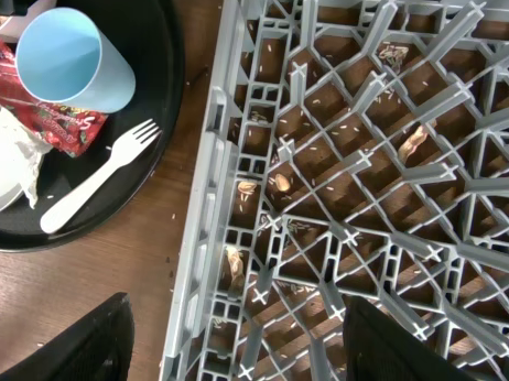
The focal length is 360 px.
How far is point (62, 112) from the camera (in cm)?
35.5
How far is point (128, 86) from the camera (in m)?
0.345
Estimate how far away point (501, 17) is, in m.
0.303
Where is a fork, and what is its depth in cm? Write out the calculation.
Position in the image: (137, 139)
Edge pixels: (44, 231), (153, 122)
Apparent size = sqrt((153 - 44)^2 + (231 - 122)^2) = 154 px
Physical size ≈ 16.0 cm
Distance from the camera = focal length * physical size / apparent size = 360 * 16.0 / 154 = 37.4 cm
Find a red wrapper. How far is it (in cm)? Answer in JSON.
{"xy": [67, 126], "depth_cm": 35.3}
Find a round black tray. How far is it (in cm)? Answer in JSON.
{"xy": [131, 10], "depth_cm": 36.7}
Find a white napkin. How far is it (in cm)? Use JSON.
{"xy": [4, 138], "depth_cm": 36.5}
